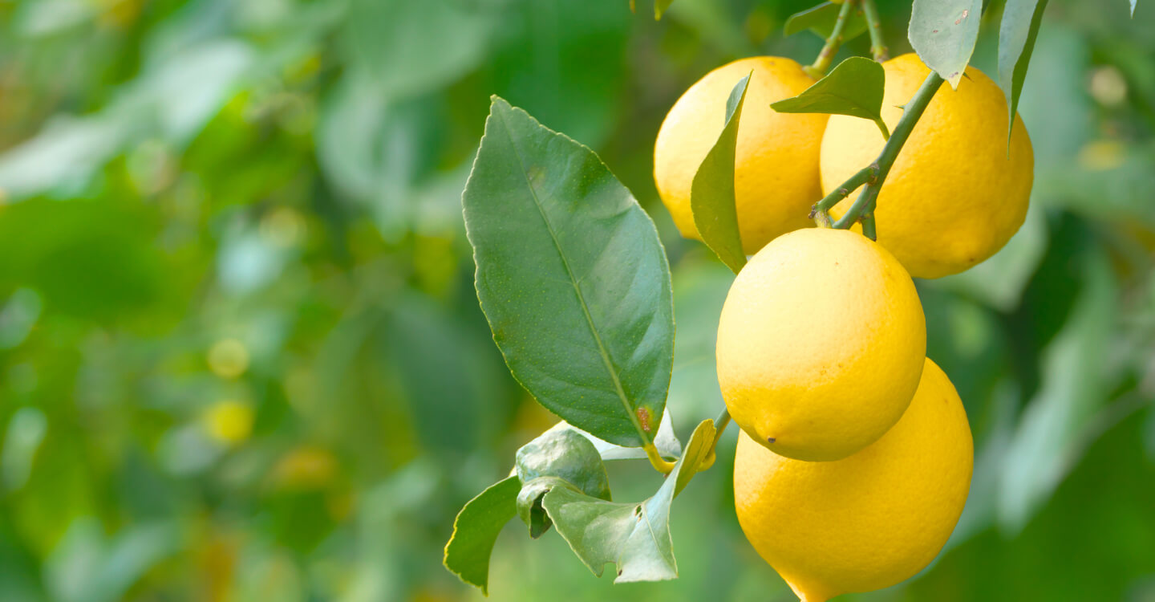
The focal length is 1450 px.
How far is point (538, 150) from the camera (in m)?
0.40
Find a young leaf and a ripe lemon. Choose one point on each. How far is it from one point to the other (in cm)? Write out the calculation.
Young leaf: at (569, 278), depth ≈ 40.1 cm
Ripe lemon: at (861, 501), depth ≈ 38.1 cm
Offset in the image plane ≈ 9.6 cm
Depth offset = 40.1 - 38.1 = 2.0 cm
Total distance = √(offset in the image plane² + depth offset²) = √(9.6² + 2.0²) = 9.8 cm
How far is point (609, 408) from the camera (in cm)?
40.5
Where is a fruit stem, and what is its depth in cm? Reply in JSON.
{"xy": [889, 157], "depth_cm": 37.7}
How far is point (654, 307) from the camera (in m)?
0.40
